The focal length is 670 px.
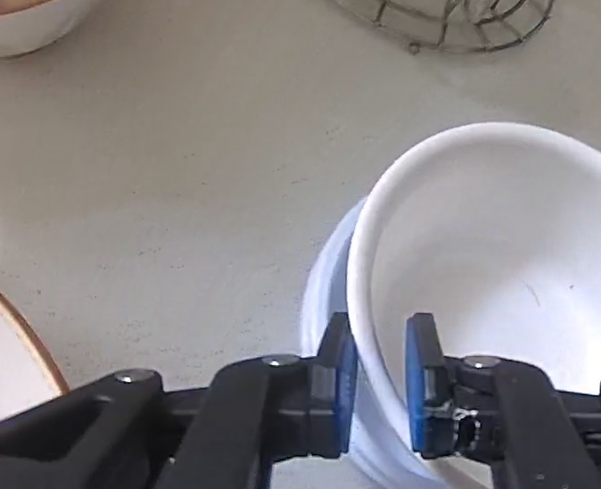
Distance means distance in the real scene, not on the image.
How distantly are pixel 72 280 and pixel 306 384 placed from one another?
16.7 centimetres

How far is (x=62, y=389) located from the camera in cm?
18.4

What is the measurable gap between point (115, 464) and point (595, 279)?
171mm

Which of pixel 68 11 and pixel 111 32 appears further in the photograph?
pixel 111 32

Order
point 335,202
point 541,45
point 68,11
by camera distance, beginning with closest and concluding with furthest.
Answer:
point 68,11, point 335,202, point 541,45

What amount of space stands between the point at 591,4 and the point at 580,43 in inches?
1.66

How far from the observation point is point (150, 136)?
28.0cm

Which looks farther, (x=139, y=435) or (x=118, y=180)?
(x=118, y=180)

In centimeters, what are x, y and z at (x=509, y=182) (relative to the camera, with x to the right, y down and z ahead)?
(6.2, -1.8, 19.1)

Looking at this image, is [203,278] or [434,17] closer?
[203,278]

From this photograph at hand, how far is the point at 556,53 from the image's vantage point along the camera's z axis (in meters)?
0.355

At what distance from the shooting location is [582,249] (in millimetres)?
200

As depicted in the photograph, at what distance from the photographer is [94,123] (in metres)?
0.277

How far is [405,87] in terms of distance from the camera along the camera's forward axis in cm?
32.0

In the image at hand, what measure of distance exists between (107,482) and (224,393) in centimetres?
2.5

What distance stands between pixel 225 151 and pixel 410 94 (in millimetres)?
99

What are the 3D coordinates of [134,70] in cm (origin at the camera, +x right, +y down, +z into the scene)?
(-7.7, -7.7, 29.0)

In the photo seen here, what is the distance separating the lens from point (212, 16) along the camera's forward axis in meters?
0.312

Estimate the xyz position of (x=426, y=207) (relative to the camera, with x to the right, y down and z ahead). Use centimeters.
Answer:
(3.5, -1.0, 18.6)

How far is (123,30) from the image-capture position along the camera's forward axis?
297mm

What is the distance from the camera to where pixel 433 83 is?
0.325m

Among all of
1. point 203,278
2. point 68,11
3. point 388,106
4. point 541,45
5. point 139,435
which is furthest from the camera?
point 541,45
